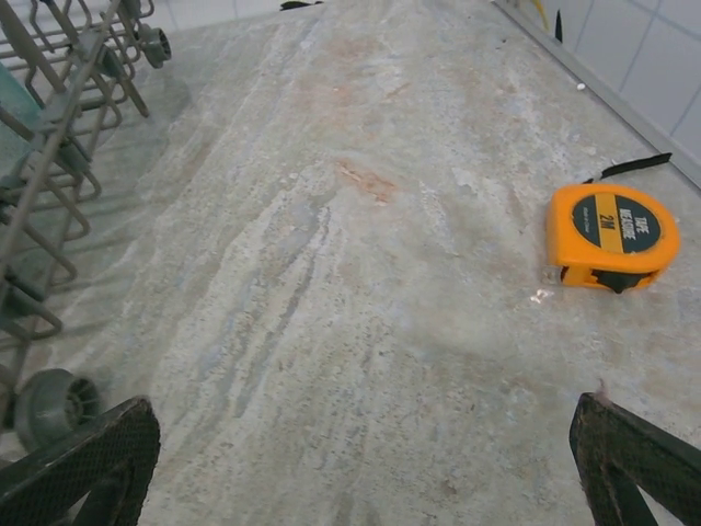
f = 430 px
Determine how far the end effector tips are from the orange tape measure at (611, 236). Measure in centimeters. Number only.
17.4

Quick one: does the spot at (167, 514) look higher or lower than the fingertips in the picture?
lower

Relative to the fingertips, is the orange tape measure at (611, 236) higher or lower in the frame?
higher

